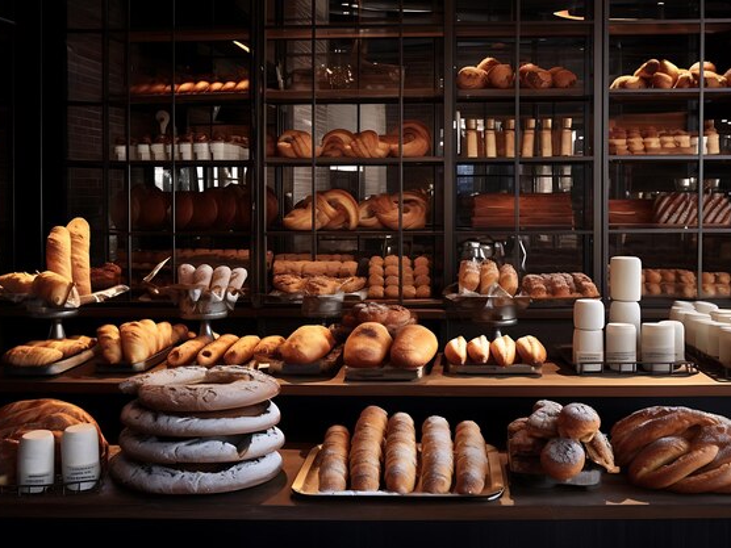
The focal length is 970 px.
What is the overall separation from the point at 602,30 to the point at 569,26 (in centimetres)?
18

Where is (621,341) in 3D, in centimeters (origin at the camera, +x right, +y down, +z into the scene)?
(81, 21, 308)

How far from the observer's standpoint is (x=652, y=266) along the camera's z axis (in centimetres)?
595

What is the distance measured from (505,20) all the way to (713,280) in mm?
1958

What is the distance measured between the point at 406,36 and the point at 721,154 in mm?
1818

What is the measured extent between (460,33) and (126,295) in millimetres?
2334

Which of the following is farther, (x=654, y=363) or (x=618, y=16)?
(x=618, y=16)

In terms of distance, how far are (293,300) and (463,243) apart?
64.4 inches

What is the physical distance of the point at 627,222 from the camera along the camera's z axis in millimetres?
5360

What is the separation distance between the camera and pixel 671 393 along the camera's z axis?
289 cm

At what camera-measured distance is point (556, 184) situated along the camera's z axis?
587 cm

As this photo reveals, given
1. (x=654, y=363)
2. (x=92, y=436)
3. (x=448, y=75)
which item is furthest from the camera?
(x=448, y=75)

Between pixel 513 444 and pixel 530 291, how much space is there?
2550mm

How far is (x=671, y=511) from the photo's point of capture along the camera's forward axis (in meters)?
2.17

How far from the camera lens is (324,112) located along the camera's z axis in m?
5.83

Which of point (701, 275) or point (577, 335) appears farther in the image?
point (701, 275)

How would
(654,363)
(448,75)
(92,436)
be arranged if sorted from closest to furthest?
(92,436), (654,363), (448,75)

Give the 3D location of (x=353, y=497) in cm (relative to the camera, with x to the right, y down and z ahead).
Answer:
(-3, 50, 217)

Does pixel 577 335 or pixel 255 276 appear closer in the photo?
pixel 577 335

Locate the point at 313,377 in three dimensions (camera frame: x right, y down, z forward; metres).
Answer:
(-0.16, 0.32, 3.02)

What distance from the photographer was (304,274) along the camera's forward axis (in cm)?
528

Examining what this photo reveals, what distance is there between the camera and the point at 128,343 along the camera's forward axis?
3.08m

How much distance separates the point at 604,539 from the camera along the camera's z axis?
220 cm
